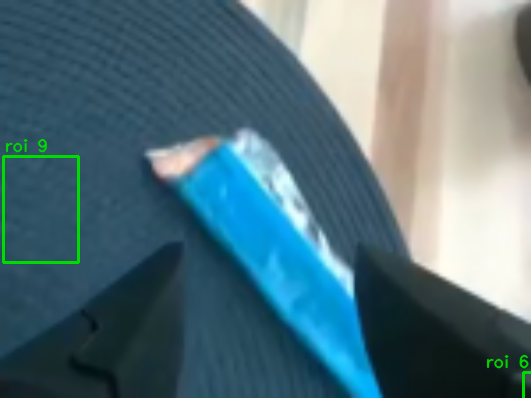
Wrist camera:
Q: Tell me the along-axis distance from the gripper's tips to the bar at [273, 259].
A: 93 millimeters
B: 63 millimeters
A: B: 63 millimeters
